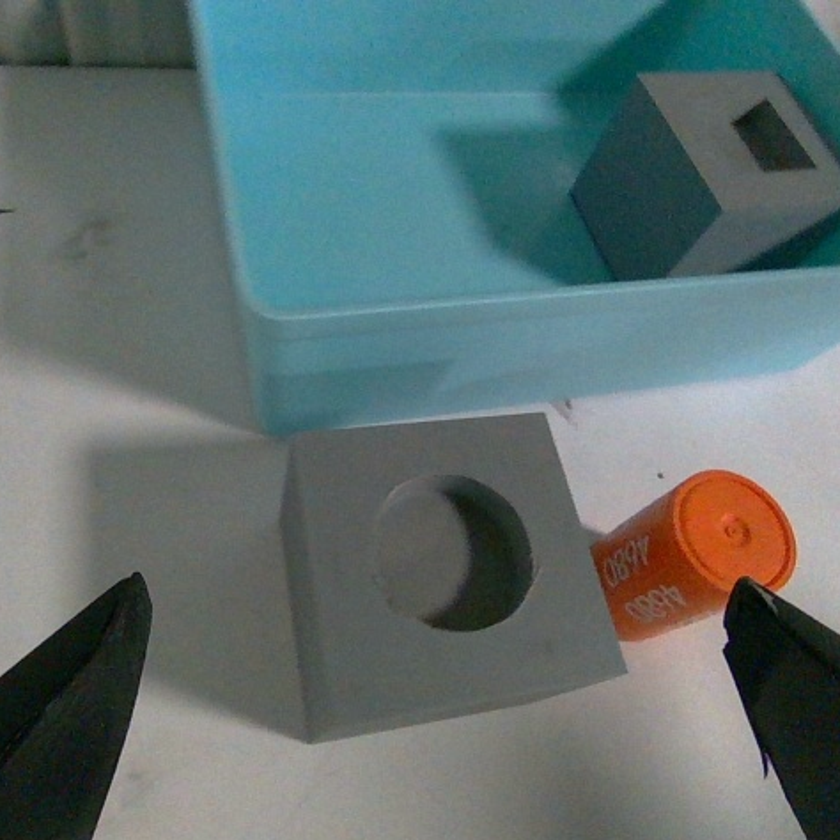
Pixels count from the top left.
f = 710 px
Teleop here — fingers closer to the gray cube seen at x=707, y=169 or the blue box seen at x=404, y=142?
The gray cube.
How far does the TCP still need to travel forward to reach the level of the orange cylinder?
10.4 centimetres.
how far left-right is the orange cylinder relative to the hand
Right by 9.5 centimetres.
